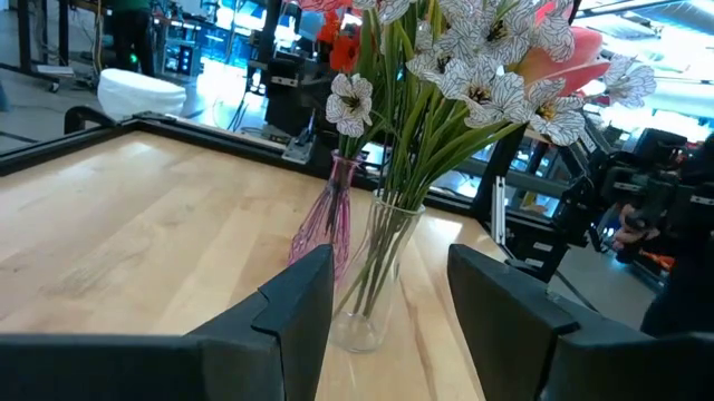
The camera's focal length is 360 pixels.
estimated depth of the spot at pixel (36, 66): 140 inches
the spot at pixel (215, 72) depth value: 173 inches
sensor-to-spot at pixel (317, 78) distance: 20 inches
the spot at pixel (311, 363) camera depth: 3 inches
